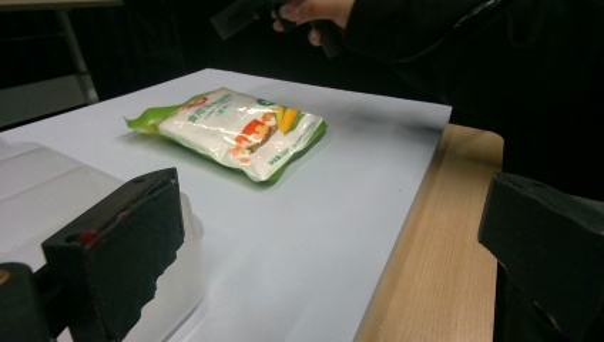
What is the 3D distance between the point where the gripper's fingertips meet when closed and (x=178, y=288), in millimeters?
104

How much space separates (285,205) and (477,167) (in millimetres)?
237

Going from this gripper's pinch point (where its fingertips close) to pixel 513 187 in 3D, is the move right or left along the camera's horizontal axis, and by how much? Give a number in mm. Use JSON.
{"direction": "right", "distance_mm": 42}

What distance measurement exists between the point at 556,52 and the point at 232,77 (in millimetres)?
509

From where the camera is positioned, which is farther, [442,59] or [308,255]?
[442,59]

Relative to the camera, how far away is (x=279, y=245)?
8.98 inches

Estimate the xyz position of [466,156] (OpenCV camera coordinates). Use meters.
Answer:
(0.205, -0.018, 0.379)

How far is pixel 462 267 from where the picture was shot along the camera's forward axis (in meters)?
0.233

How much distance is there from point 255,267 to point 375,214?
109mm

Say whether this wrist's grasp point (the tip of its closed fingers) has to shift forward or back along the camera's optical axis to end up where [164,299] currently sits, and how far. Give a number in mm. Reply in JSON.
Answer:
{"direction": "forward", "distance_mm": 39}

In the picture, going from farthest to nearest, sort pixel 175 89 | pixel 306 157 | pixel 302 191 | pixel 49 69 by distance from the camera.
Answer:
pixel 49 69 → pixel 175 89 → pixel 306 157 → pixel 302 191

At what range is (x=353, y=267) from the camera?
211mm

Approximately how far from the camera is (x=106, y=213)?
6.4 cm

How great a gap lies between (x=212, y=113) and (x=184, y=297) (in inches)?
9.67

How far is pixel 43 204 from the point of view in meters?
0.220

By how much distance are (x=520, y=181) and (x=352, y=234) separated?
0.553 ft

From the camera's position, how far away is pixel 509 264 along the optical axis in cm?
7.9

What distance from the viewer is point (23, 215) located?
0.706ft

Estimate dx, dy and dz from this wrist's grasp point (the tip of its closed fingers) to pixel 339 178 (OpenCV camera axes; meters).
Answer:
(0.028, 0.002, 0.194)

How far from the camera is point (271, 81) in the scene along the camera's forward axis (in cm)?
59.5

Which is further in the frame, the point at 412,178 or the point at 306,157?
the point at 306,157

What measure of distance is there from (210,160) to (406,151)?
0.729 ft

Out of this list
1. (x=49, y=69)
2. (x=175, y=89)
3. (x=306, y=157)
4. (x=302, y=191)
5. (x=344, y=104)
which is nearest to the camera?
(x=302, y=191)

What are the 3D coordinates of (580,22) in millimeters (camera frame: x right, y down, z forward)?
(242, -128, 266)

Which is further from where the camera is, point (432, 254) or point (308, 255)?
point (432, 254)

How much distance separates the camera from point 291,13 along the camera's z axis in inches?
13.24

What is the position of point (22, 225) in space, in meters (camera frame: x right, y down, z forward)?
(-0.195, 0.039, 0.214)
